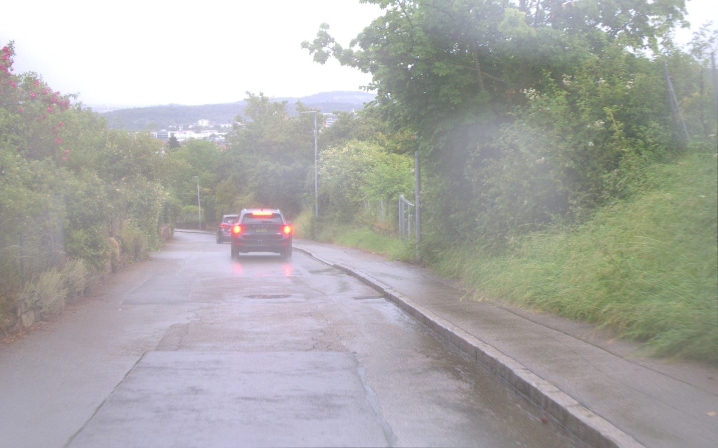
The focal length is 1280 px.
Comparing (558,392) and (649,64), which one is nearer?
(558,392)

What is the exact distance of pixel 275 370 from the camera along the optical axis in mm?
11389

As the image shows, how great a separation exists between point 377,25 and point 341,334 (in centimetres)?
913

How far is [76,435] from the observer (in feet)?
26.6

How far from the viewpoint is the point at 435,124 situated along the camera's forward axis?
970 inches

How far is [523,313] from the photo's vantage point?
15.1 meters

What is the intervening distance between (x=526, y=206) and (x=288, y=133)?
193ft

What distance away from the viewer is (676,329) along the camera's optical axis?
37.2ft

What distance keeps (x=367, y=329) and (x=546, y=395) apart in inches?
238

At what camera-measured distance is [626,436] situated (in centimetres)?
748

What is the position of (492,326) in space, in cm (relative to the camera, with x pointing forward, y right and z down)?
(1388, 147, 115)

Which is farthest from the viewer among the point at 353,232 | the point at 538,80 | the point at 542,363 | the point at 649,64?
the point at 353,232

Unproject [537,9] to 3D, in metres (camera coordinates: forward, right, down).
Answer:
(23.08, 3.26, -3.77)

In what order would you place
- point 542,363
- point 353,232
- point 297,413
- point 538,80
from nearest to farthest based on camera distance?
point 297,413
point 542,363
point 538,80
point 353,232

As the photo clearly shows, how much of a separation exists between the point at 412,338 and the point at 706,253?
3.29m

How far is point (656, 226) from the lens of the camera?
15.3 m

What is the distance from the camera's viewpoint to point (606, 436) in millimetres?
7522

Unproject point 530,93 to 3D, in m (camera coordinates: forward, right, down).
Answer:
(23.27, 3.15, -2.28)

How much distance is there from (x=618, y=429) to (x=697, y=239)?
689cm

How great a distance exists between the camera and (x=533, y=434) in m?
8.28

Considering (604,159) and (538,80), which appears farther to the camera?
(538,80)

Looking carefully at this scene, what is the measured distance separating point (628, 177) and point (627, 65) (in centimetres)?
233

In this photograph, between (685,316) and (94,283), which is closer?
(685,316)
